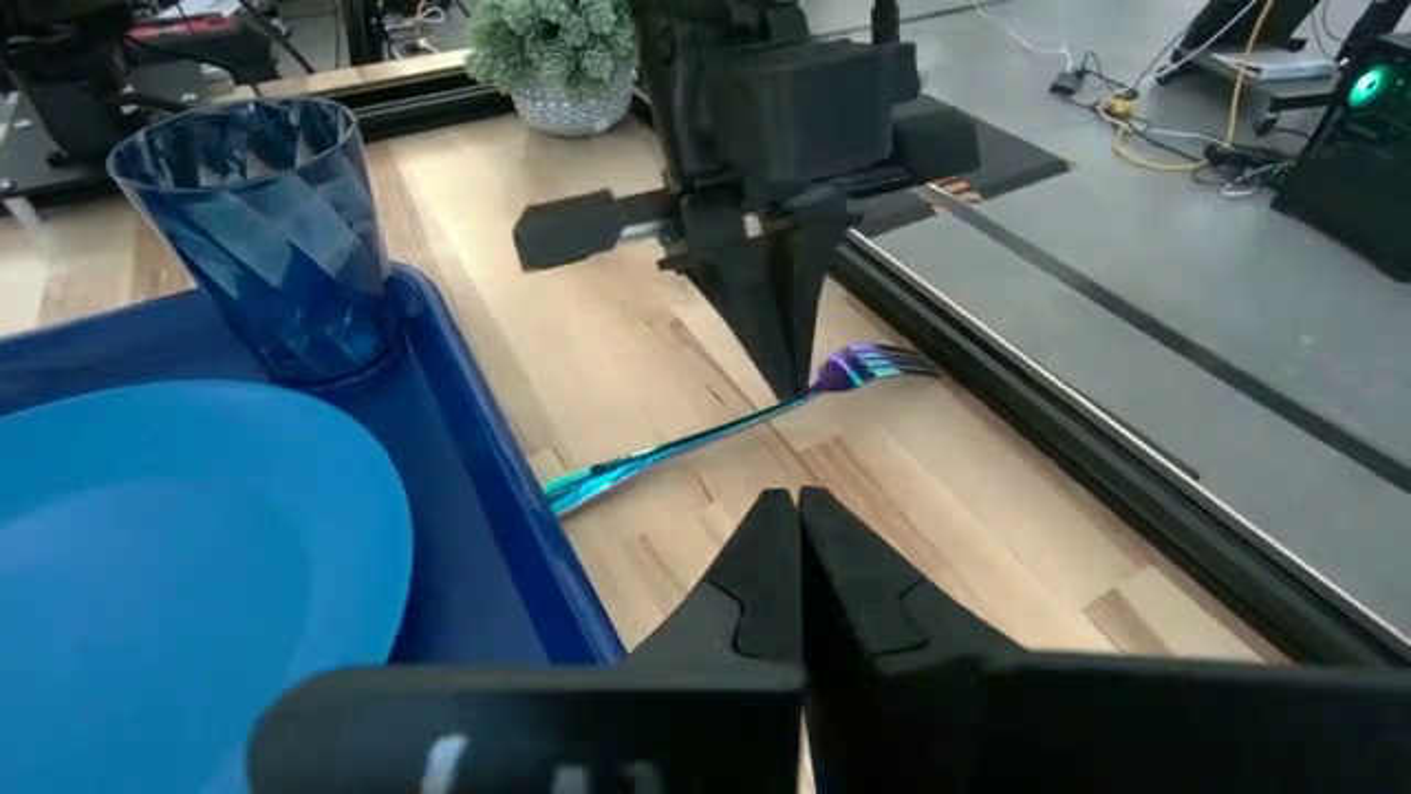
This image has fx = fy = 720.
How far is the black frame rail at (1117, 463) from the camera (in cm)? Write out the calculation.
Physical size ≈ 3.0 cm
Edge pixels: (1094, 495), (1138, 437)
Size in the image = √((1138 - 1094)² + (495 - 437)²) = 73 px
Distance = focal length × physical size / size in the image = 720 × 3.0 / 73 = 29.6 cm
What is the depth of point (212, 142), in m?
0.312
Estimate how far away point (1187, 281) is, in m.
1.882
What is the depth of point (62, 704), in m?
0.230
